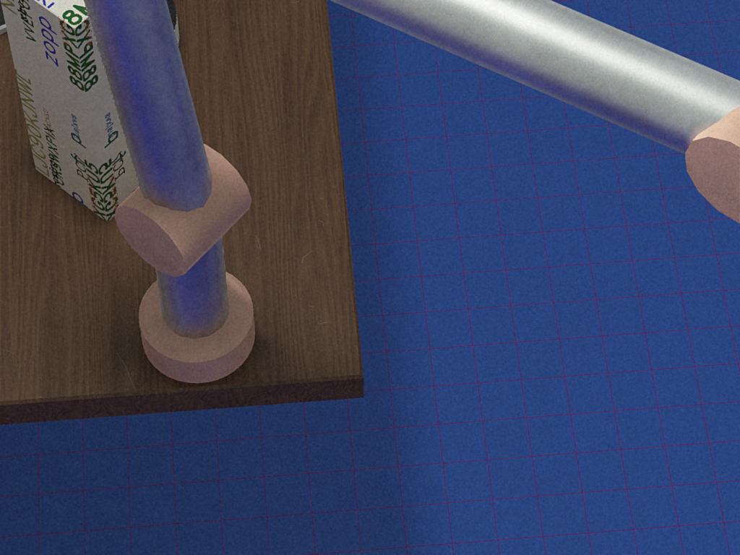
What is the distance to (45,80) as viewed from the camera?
61.26 inches

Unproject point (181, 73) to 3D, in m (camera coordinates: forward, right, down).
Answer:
(1.368, -0.110, -0.119)

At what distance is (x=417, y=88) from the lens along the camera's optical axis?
8.352ft

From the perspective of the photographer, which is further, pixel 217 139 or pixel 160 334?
pixel 217 139

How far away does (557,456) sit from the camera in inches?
90.49

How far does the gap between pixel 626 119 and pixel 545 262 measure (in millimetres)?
1255

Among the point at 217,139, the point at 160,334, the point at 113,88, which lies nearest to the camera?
the point at 113,88

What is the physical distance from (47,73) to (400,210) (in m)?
0.946

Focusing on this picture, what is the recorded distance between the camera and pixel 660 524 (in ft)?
7.407

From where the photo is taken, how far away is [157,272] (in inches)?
59.74

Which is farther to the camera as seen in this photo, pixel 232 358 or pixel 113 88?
pixel 232 358

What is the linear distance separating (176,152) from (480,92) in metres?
1.175

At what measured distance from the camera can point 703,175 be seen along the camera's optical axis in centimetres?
116.9

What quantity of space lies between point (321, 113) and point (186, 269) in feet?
0.928

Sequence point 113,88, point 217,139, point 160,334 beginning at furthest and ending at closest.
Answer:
point 217,139 > point 160,334 > point 113,88

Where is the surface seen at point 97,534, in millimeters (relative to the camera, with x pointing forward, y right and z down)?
(2253, -261, 247)

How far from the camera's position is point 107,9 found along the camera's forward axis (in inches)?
51.25

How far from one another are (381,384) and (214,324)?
2.632 feet

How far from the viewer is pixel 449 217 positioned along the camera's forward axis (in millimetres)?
2453

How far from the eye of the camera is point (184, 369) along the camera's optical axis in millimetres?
1561

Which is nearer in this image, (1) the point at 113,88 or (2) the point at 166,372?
(1) the point at 113,88

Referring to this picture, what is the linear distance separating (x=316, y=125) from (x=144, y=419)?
0.698 metres

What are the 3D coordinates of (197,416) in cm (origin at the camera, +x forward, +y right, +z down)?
(232.4, -17.1, 13.8)
